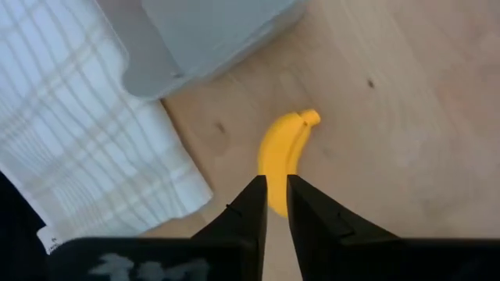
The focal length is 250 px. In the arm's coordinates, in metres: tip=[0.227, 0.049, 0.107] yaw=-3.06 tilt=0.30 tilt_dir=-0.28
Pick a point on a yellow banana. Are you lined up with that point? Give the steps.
Yellow banana: at (285, 152)
Spot straight below the gripper: (296, 140)
Error right in the picture ≈ -0.008 m
Error up in the picture ≈ -0.010 m
Picture right, in the arm's axes = (cos(yaw), sin(yaw)) = (cos(-3.06), sin(-3.06)) = (-0.997, -0.082)
Picture up, in the arm's axes = (-sin(yaw), cos(yaw)) = (0.082, -0.997)
Move = error right × picture right + error up × picture up = -0.008 × (-0.997, -0.082) + (-0.010) × (0.082, -0.997) = (0.007, 0.011) m
Target = tip + move = (0.227, 0.049) + (0.007, 0.011) = (0.234, 0.060) m
Distance to move = √(0.007² + 0.011²) = 0.013 m
Lined up (within 0.02 m)? 0.013 < 0.02, so yes
